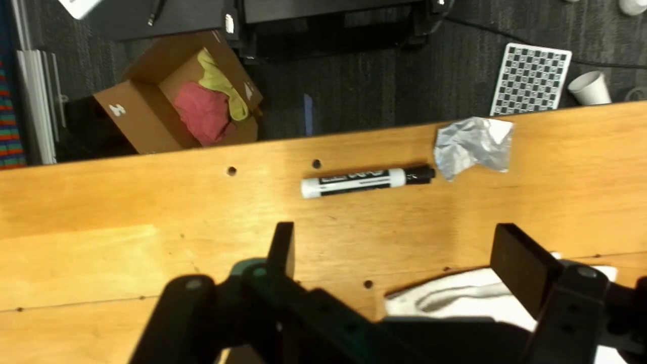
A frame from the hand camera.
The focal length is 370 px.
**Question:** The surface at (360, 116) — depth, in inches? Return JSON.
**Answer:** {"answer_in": 47}

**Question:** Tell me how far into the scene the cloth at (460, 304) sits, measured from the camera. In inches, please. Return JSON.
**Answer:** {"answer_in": 14}

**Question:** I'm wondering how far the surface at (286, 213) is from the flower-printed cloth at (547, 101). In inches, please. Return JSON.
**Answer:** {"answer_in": null}

